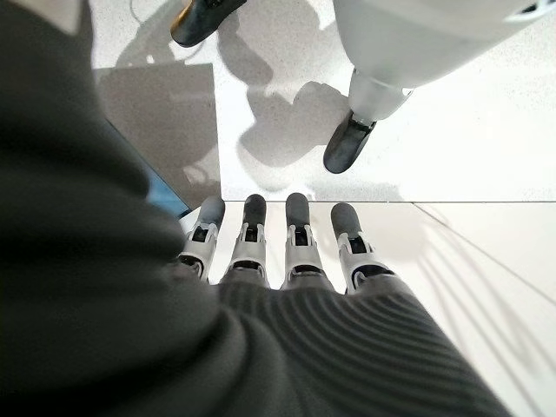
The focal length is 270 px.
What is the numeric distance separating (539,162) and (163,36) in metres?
0.73

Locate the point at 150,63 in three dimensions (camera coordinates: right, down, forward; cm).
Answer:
(-21.1, -24.7, 54.0)

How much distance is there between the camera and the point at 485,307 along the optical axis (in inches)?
9.91

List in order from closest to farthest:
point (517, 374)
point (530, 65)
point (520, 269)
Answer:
point (517, 374), point (520, 269), point (530, 65)

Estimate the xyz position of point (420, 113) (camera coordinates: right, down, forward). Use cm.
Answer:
(29.8, -14.6, 52.4)

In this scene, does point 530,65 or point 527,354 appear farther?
point 530,65

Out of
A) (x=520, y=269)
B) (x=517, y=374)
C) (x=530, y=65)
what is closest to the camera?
(x=517, y=374)

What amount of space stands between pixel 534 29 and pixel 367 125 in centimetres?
29.8

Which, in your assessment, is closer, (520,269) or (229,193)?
(520,269)

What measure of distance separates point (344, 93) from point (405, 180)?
8.46 inches

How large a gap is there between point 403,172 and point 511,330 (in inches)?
15.04

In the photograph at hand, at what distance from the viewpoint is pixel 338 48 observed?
0.50 metres

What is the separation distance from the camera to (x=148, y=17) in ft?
1.69

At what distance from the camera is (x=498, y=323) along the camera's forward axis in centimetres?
23.0

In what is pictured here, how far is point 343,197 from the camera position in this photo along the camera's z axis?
23.28 inches

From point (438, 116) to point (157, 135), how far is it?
21.59 inches

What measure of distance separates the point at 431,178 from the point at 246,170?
1.218 ft

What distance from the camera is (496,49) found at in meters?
0.48

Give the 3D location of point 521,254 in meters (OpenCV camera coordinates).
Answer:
(0.322, 0.078, 0.351)

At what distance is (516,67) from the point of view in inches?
19.04

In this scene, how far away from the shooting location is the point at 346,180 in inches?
22.77

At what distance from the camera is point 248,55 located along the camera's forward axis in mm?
516
